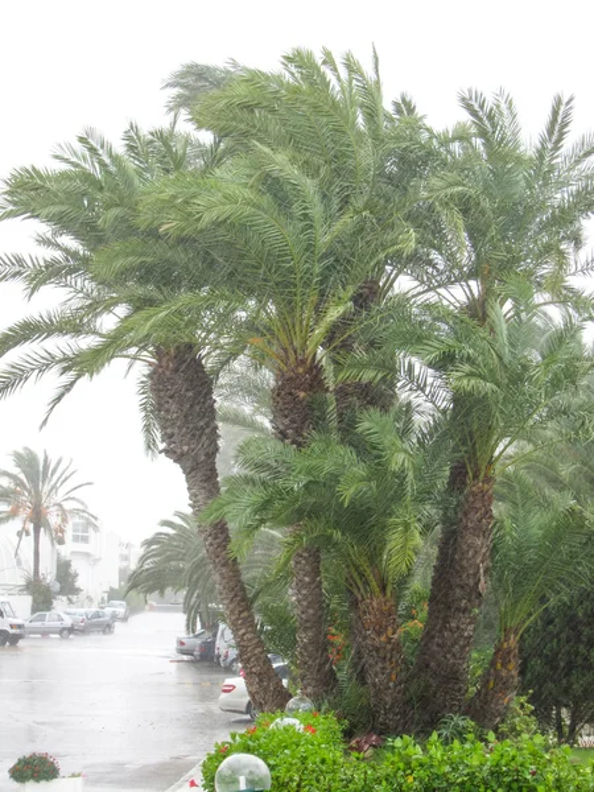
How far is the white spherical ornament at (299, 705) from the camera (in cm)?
1232.0
